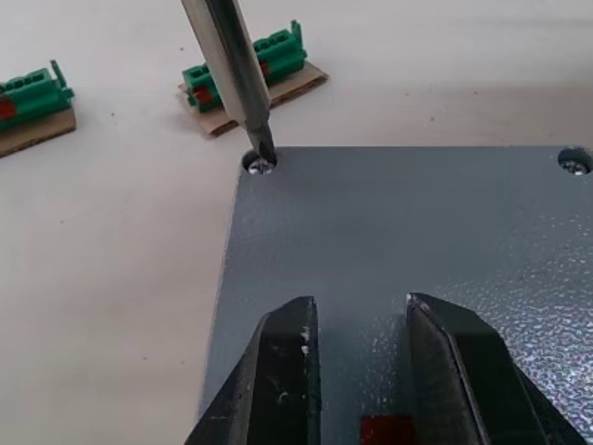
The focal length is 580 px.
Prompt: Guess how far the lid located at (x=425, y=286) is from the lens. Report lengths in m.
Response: 0.107 m

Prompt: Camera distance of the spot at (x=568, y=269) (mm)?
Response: 108 mm

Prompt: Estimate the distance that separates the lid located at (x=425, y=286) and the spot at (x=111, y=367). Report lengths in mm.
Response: 101 mm

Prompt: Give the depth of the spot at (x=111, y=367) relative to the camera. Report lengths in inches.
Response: 6.5 in

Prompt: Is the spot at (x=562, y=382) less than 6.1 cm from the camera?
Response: no

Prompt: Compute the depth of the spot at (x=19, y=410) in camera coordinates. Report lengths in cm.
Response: 16.0 cm

